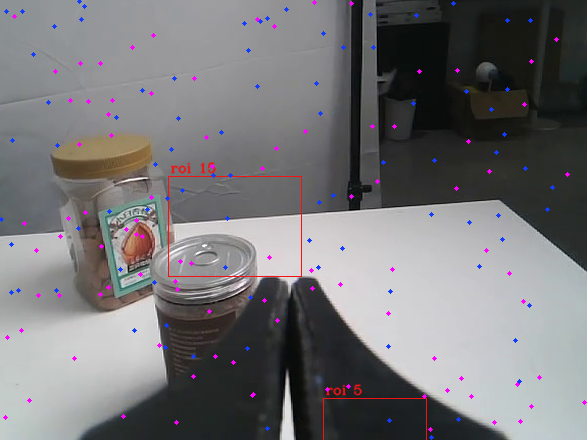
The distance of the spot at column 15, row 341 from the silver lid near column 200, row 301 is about 10.4 inches.
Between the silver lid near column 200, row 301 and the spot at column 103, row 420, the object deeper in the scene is the spot at column 103, row 420.
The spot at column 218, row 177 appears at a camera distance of 39.0 inches.
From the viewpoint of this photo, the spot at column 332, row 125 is 38.8 inches away.
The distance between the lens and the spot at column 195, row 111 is 36.8 inches.
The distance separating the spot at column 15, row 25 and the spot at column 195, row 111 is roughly 12.9 inches.
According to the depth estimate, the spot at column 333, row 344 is 3.4 inches from the camera.
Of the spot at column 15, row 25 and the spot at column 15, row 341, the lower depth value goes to the spot at column 15, row 341.
